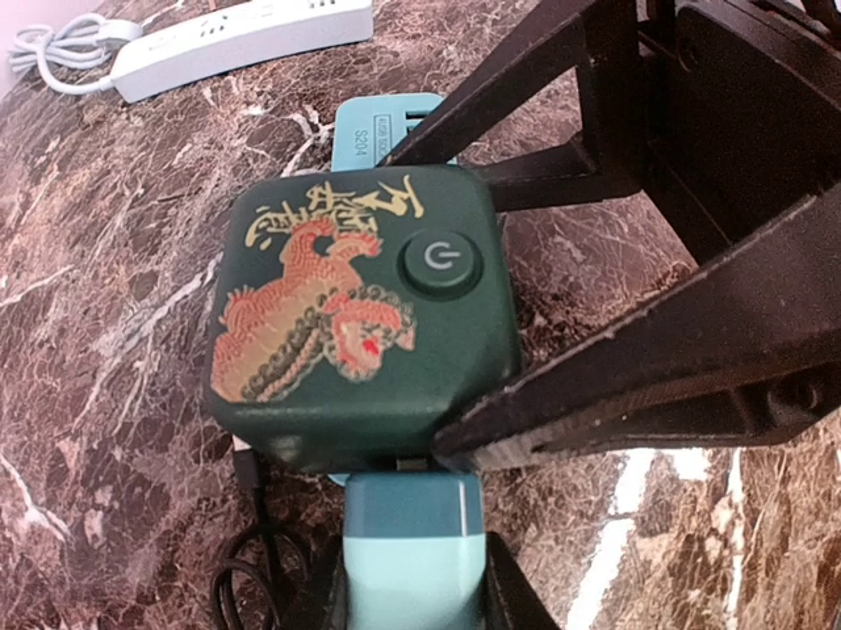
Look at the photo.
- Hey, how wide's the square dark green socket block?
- 2.1 inches
